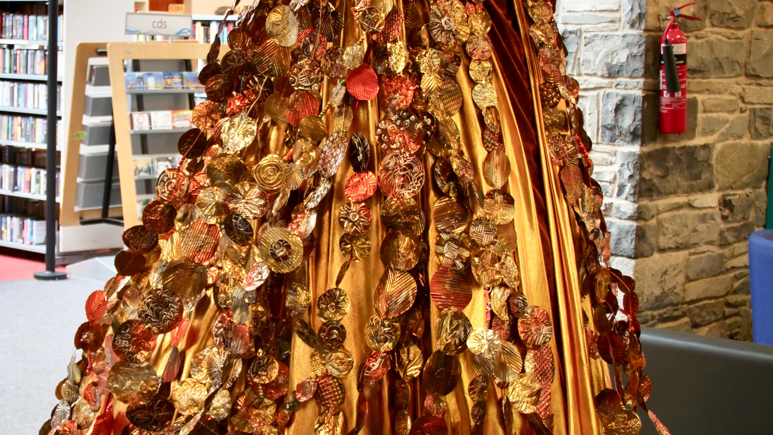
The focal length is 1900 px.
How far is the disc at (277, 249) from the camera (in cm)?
366.0
